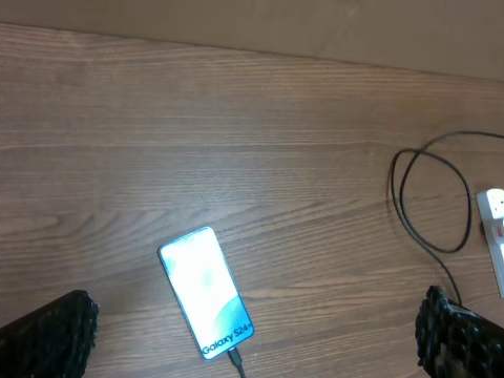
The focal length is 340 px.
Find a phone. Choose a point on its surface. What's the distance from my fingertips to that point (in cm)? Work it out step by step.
Where the fingertips would meet: pixel (259, 310), depth ≈ 9.5 cm
Phone: pixel (192, 256), depth ≈ 45.0 cm
Ahead = object depth − fingertip depth = 45.0 − 9.5 = 35.5 cm
Right of the fingertips ≈ -9.1 cm
Down from the fingertips ≈ 5.5 cm
Total distance = √(ahead² + right² + down²) = √(35.5² + (-9.1)² + 5.5²) = 37.1 cm
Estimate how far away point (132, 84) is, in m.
0.480
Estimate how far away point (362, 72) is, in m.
0.640
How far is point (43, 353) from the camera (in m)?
0.075
